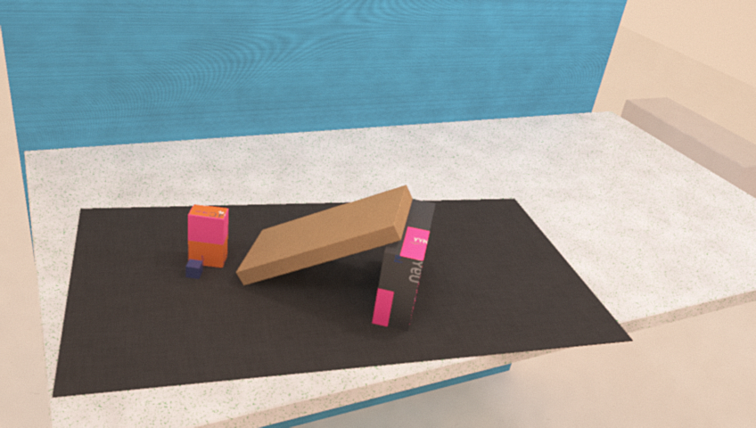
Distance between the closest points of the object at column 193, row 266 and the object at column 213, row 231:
1.2 cm
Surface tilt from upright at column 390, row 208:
58°
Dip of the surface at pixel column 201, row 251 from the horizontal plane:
90°
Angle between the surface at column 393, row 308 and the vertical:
0°
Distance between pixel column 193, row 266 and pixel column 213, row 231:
5.1 cm
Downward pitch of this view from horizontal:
31°
